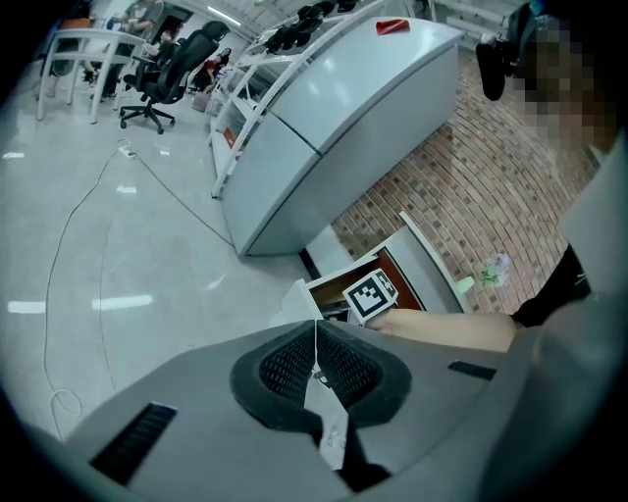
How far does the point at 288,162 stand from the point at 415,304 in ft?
2.199

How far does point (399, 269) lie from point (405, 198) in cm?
69.5

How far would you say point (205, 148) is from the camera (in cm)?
123.6

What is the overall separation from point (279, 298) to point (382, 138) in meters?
1.023

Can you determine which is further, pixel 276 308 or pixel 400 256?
pixel 276 308

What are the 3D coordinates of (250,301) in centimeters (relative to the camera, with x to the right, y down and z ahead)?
(-35.0, 28.1, 73.9)

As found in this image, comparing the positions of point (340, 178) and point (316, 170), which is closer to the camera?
point (316, 170)

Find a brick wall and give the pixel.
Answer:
[472,195]

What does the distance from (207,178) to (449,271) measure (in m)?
1.899

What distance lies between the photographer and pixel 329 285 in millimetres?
430

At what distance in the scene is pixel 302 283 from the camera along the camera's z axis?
0.245m

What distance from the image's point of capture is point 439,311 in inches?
12.36

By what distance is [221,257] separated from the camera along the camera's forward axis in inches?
30.26

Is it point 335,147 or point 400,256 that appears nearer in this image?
point 400,256

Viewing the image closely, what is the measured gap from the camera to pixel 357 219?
1.049m

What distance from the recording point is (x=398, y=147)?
0.658 m

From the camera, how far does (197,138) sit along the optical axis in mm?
1222

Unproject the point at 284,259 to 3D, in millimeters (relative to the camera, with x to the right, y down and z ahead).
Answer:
(-241, 75, 1116)
